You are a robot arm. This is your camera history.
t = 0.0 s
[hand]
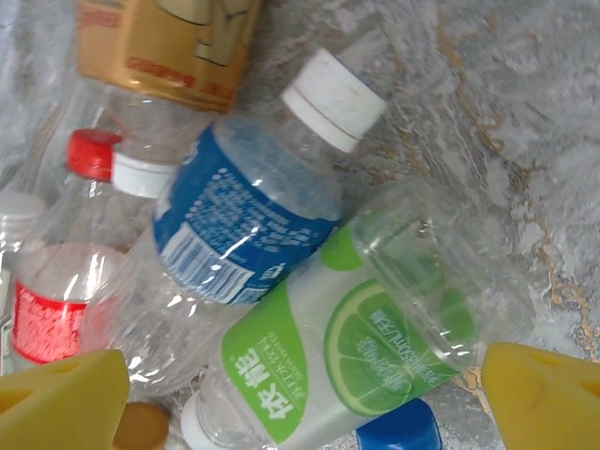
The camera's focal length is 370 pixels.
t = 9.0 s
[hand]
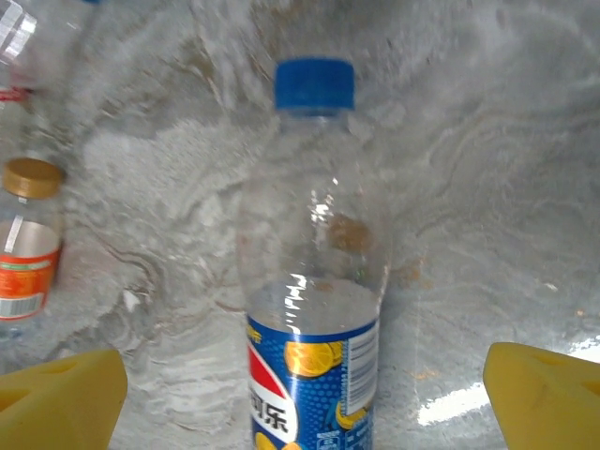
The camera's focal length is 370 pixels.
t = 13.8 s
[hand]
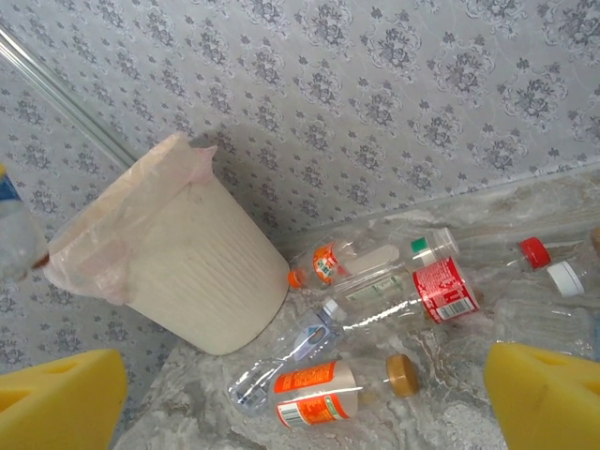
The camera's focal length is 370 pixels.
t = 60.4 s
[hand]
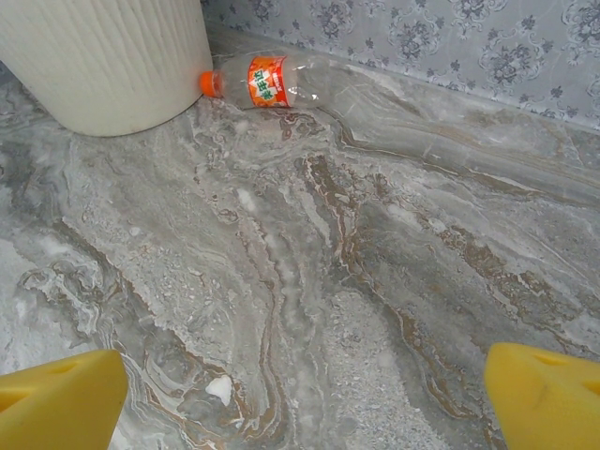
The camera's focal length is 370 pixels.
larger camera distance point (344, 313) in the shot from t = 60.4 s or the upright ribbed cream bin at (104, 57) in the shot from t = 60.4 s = The upright ribbed cream bin at (104, 57) in the shot from t = 60.4 s.
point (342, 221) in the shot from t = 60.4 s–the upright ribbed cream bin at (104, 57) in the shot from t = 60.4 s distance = 283mm.
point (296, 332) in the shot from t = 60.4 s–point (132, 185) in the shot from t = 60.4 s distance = 243mm.
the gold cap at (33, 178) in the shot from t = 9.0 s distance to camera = 291mm.
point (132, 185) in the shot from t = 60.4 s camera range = 395mm.
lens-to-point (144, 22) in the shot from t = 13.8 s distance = 544mm.
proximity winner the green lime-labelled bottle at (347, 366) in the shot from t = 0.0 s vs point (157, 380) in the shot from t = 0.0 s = The green lime-labelled bottle at (347, 366) in the shot from t = 0.0 s.
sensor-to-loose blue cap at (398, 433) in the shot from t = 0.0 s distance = 124mm.
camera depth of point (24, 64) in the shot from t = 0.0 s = 264mm.
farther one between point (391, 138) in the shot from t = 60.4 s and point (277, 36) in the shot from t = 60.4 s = Point (277, 36) in the shot from t = 60.4 s.
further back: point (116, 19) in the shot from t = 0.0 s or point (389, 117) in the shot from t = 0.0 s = Point (389, 117) in the shot from t = 0.0 s.
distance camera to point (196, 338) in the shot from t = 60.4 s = 297mm.
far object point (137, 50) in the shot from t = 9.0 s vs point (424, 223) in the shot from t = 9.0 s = Point (137, 50) in the shot from t = 9.0 s.
